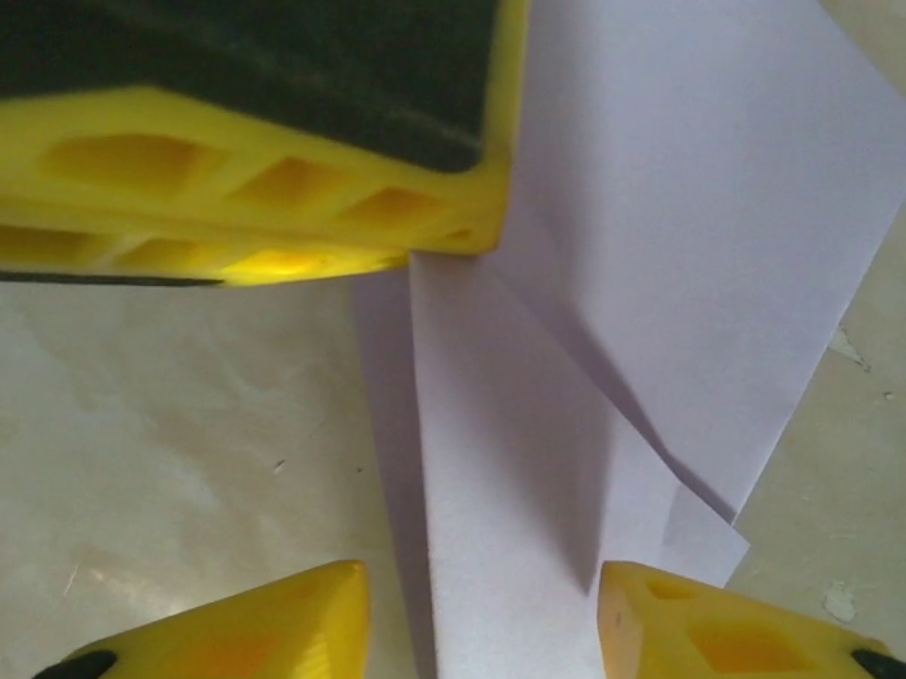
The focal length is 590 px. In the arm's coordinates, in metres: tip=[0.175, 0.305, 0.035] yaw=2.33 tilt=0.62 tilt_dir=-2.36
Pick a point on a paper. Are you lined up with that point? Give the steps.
Paper: at (717, 166)
Where the gripper would land if lowered vertically: (486, 567)
Error right in the image ≈ 0.053 m
Error up in the image ≈ 0.088 m
Image right, in the arm's axes = (cos(yaw), sin(yaw)) = (cos(2.33), sin(2.33)) = (-0.688, 0.725)
Image up, in the arm's axes = (-sin(yaw), cos(yaw)) = (-0.725, -0.688)
Move = error right × image right + error up × image up = 0.053 × (-0.688, 0.725) + 0.088 × (-0.725, -0.688) = (-0.100, -0.022) m
Goal = tip + move = (0.175, 0.305) + (-0.100, -0.022) = (0.075, 0.283) m
Length of the move = √((-0.100)² + (-0.022)²) = 0.102 m
Lined up (within 0.02 m)? 0.102 ≥ 0.02, so no
